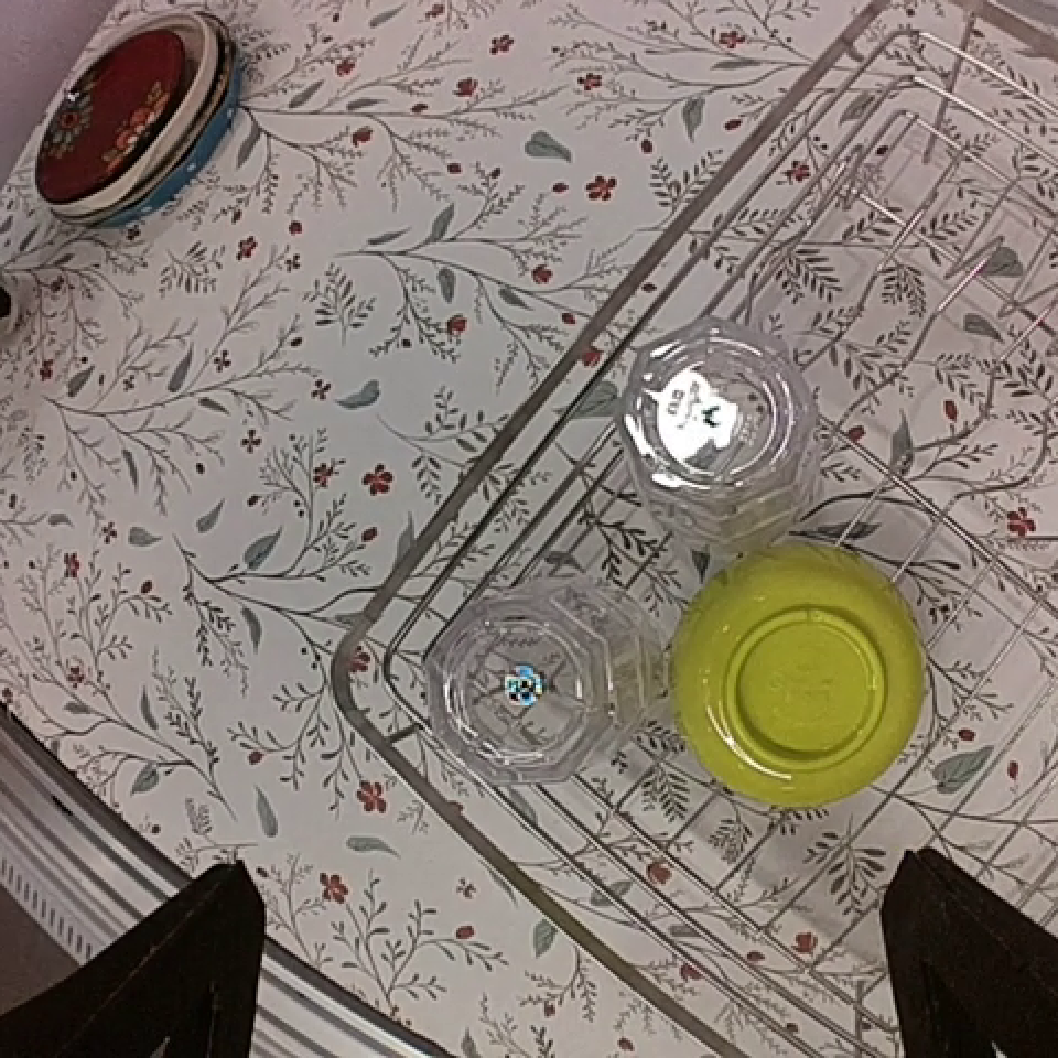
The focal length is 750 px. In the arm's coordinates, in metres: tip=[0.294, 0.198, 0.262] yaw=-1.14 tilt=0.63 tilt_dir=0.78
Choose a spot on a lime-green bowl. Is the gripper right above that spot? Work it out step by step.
Lime-green bowl: pixel (796, 651)
Spot straight below the gripper: (691, 731)
Error right in the picture ≈ 0.040 m
Error up in the picture ≈ 0.030 m
Picture right, in the arm's axes = (cos(yaw), sin(yaw)) = (cos(-1.14), sin(-1.14)) = (0.418, -0.909)
Picture up, in the arm's axes = (-sin(yaw), cos(yaw)) = (0.909, 0.418)
Move = error right * picture right + error up * picture up = 0.040 * (0.418, -0.909) + 0.030 * (0.909, 0.418) = (0.044, -0.024) m
Goal = tip + move = (0.294, 0.198) + (0.044, -0.024) = (0.338, 0.174) m
Distance to move = sqrt(0.044^2 + (-0.024)^2) = 0.050 m
Lined up (within 0.02 m)? 0.050 >= 0.02, so no
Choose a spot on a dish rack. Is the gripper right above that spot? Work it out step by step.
Dish rack: pixel (1017, 325)
Spot straight below the gripper: (691, 731)
Error right in the picture ≈ 0.172 m
Error up in the picture ≈ 0.180 m
Picture right, in the arm's axes = (cos(yaw), sin(yaw)) = (cos(-1.14), sin(-1.14)) = (0.418, -0.909)
Picture up, in the arm's axes = (-sin(yaw), cos(yaw)) = (0.909, 0.418)
Move = error right * picture right + error up * picture up = 0.172 * (0.418, -0.909) + 0.180 * (0.909, 0.418) = (0.236, -0.081) m
Goal = tip + move = (0.294, 0.198) + (0.236, -0.081) = (0.530, 0.117) m
Distance to move = sqrt(0.236^2 + (-0.081)^2) = 0.250 m
Lined up (within 0.02 m)? 0.250 >= 0.02, so no
